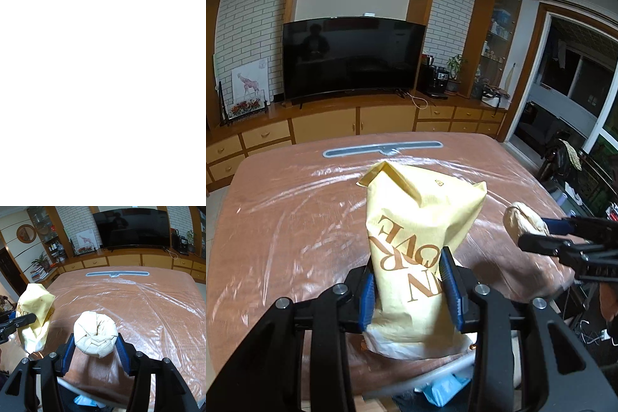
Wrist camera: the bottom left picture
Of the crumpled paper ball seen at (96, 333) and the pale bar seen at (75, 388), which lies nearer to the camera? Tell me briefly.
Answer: The crumpled paper ball is nearer the lens.
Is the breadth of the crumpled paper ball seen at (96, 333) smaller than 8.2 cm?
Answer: Yes.
